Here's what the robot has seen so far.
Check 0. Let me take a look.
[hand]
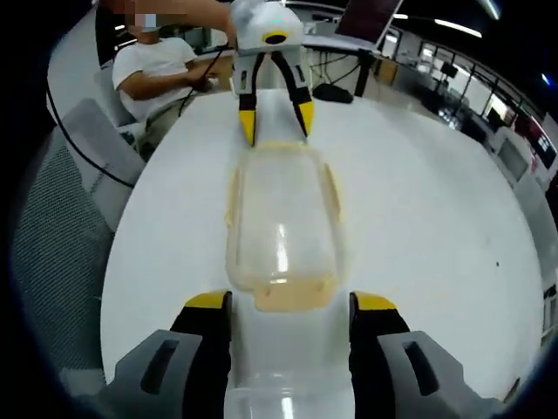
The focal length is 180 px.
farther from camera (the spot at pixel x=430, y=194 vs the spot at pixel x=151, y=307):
spot at pixel x=430, y=194
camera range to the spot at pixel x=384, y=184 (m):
0.22
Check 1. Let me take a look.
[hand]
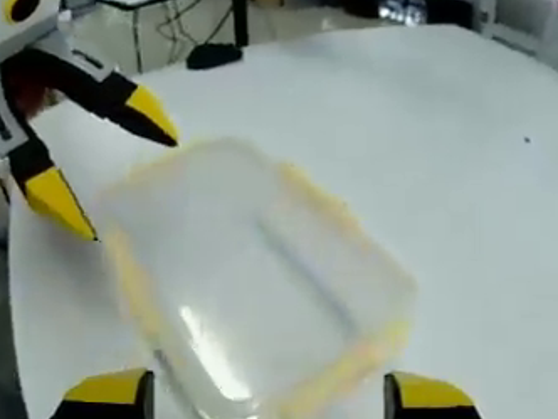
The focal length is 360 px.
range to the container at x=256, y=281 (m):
0.24
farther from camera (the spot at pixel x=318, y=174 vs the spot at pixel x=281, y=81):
spot at pixel x=281, y=81
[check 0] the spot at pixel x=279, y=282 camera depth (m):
0.15
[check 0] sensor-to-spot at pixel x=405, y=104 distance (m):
2.61
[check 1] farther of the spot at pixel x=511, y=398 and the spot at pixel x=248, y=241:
spot at pixel x=248, y=241
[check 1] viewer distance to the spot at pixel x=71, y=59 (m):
0.19
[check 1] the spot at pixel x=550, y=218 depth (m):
0.28
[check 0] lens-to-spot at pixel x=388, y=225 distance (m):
0.18
